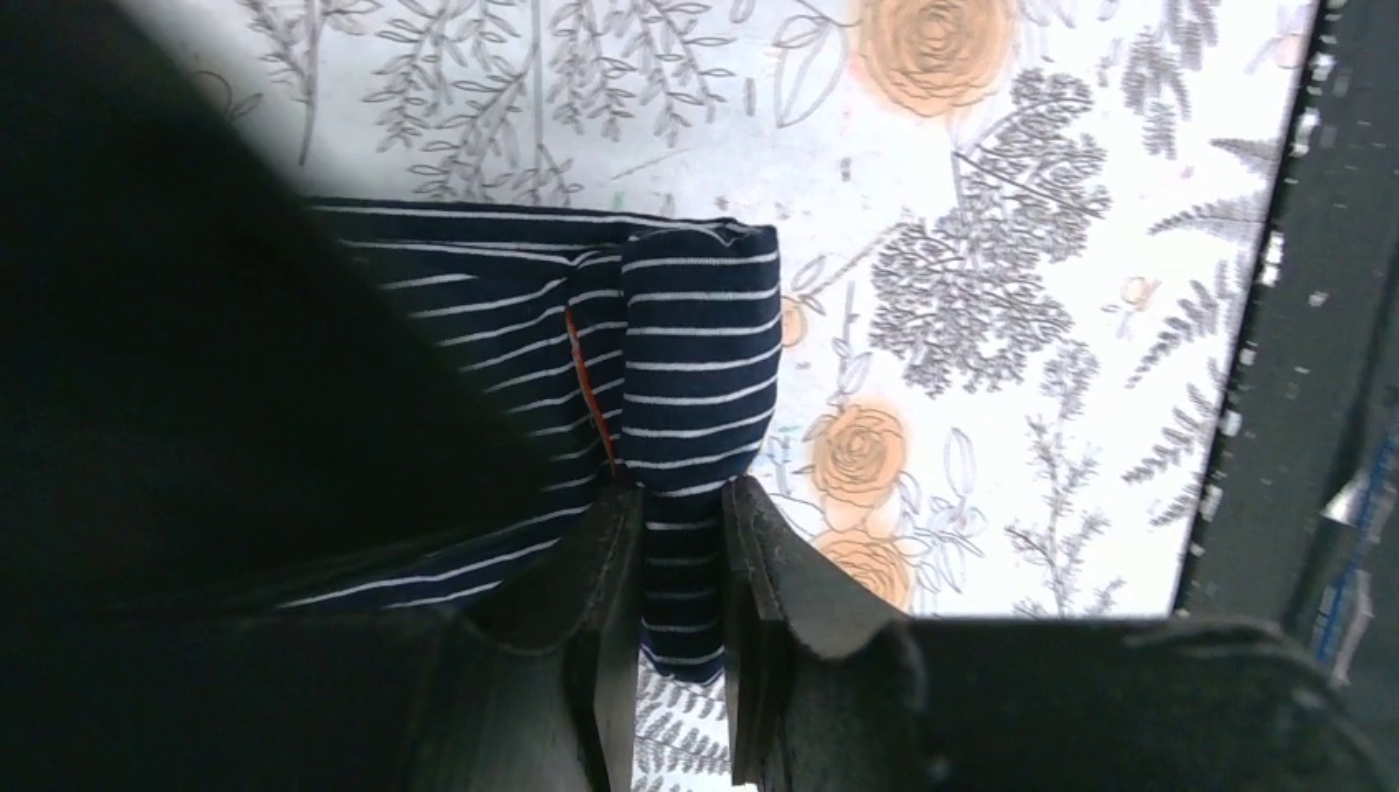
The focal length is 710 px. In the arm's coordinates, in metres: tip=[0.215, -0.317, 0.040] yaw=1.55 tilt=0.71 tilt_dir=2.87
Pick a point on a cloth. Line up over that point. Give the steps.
Cloth: pixel (604, 309)
Where the gripper would land: (692, 492)
Gap right in the picture ≈ -0.017 m
Gap up in the picture ≈ 0.038 m
Picture right, in the arm's axes = (cos(yaw), sin(yaw)) = (cos(1.55), sin(1.55)) = (0.021, 1.000)
Picture up, in the arm's axes = (-sin(yaw), cos(yaw)) = (-1.000, 0.021)
Move = gap right × picture right + gap up × picture up = -0.017 × (0.021, 1.000) + 0.038 × (-1.000, 0.021) = (-0.038, -0.016) m
New position = tip + move = (0.215, -0.317) + (-0.038, -0.016) = (0.177, -0.333) m
Distance to move = √((-0.038)² + (-0.016)²) = 0.041 m
Already lined up (within 0.02 m)? 0.041 ≥ 0.02, so no
